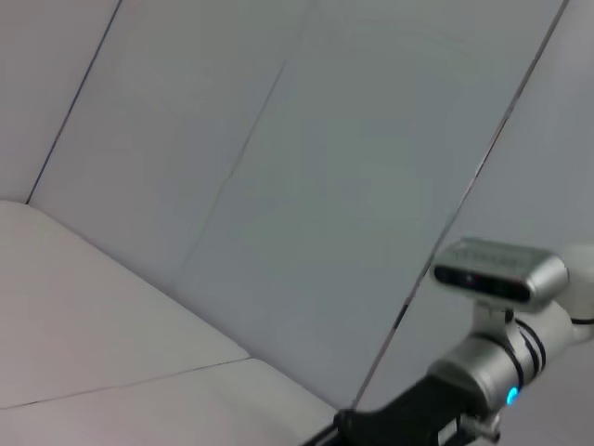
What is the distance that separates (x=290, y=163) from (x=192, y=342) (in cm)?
32.1

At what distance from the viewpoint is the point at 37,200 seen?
3.587 ft

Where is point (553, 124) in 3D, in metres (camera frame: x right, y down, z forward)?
(0.361, -0.140, 0.785)

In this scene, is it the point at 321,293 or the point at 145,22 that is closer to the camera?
the point at 321,293

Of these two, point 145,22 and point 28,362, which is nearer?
point 28,362

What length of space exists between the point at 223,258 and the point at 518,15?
0.580 metres

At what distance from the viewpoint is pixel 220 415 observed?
64.6 cm

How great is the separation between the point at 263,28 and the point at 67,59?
36.3 centimetres

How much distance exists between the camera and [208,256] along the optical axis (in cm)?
95.7

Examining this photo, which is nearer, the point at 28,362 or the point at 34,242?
the point at 28,362

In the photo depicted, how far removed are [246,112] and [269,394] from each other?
1.517ft

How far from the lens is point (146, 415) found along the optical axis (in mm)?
569

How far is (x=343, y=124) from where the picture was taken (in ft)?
2.935

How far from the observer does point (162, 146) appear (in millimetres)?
1011

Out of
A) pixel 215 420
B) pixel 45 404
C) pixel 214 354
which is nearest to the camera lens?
pixel 45 404

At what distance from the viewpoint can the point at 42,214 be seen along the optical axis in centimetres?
107.2

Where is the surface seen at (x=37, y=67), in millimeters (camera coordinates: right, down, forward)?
(-437, -274, 987)

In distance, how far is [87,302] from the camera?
0.774 meters

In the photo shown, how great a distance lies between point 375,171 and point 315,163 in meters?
0.100

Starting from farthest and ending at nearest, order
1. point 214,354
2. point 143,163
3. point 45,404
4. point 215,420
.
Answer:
point 143,163, point 214,354, point 215,420, point 45,404

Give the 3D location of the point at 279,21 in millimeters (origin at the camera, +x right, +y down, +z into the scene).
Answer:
(-18, -342, 952)

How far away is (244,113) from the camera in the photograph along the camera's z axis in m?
0.959

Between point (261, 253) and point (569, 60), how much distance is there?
528 mm
